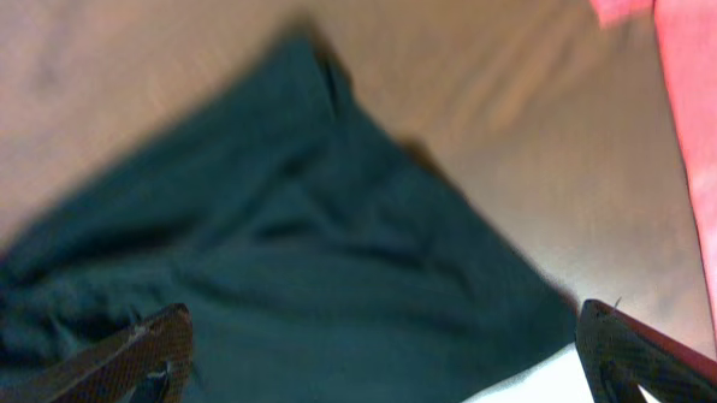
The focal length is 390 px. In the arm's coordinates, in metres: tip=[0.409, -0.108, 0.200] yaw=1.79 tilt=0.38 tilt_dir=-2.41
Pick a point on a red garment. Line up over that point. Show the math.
Red garment: pixel (712, 7)
Going straight down, the gripper lands at: (434, 209)
Error right in the image ≈ 0.169 m
Error up in the image ≈ 0.133 m
Image right, in the arm's axes = (cos(yaw), sin(yaw)) = (cos(1.79), sin(1.79)) = (-0.217, 0.976)
Image up, in the arm's axes = (-sin(yaw), cos(yaw)) = (-0.976, -0.217)
Move = error right × image right + error up × image up = 0.169 × (-0.217, 0.976) + 0.133 × (-0.976, -0.217) = (-0.166, 0.136) m
New position = tip + move = (0.409, -0.108) + (-0.166, 0.136) = (0.243, 0.028) m
Distance to move = √((-0.166)² + 0.136²) = 0.215 m
Lined up before moving (within 0.02 m)? 0.215 ≥ 0.02, so no
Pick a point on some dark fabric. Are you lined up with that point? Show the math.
Dark fabric: pixel (271, 220)
Going straight down, the gripper lands at: (434, 209)
Error right in the image ≈ -0.135 m
Error up in the image ≈ -0.015 m
Image right, in the arm's axes = (cos(yaw), sin(yaw)) = (cos(1.79), sin(1.79)) = (-0.217, 0.976)
Image up, in the arm's axes = (-sin(yaw), cos(yaw)) = (-0.976, -0.217)
Move = error right × image right + error up × image up = -0.135 × (-0.217, 0.976) + (-0.015) × (-0.976, -0.217) = (0.044, -0.129) m
New position = tip + move = (0.409, -0.108) + (0.044, -0.129) = (0.453, -0.237) m
Distance to move = √(0.044² + (-0.129)²) = 0.136 m
Lined up (within 0.02 m)? 0.136 ≥ 0.02, so no
